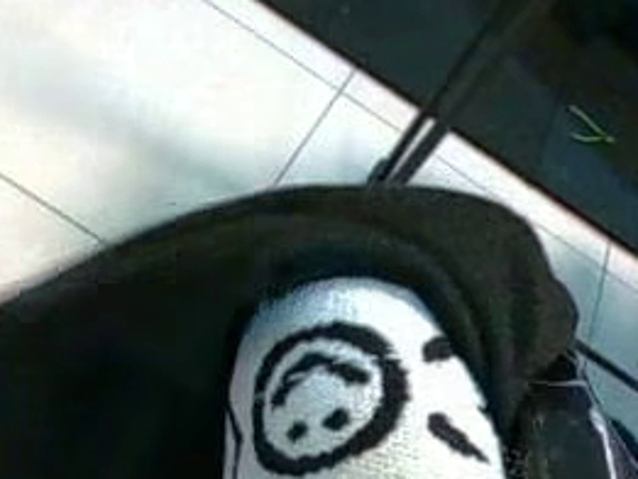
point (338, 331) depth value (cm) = 8.1
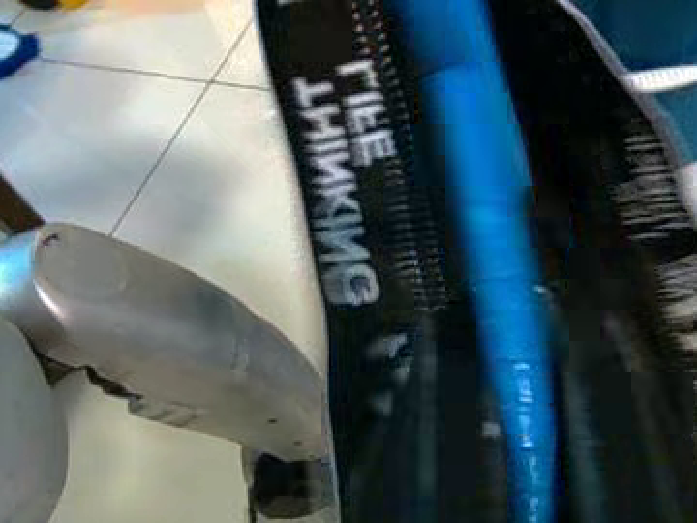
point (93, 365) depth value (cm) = 48.0
